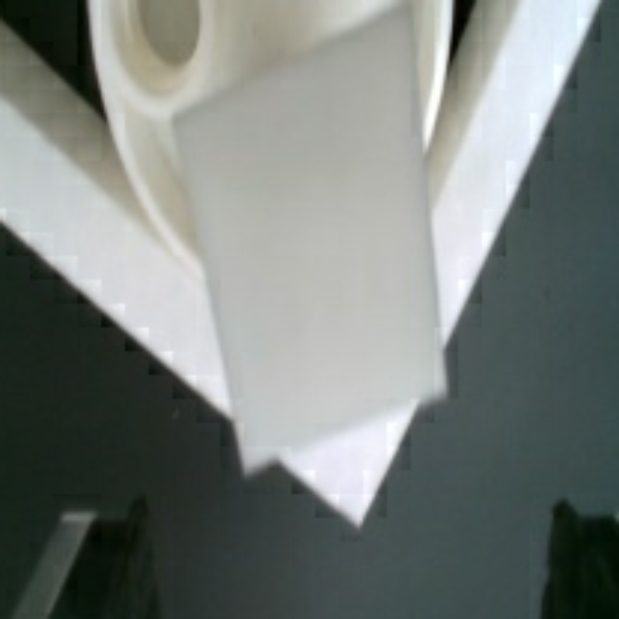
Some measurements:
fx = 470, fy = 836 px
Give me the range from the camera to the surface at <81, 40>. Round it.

approximately 0.16 meters

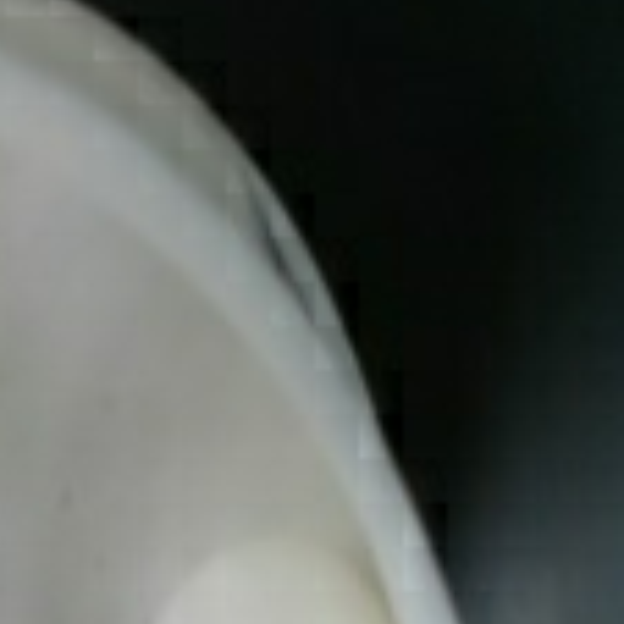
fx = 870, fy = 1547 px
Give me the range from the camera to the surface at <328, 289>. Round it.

approximately 0.09 meters

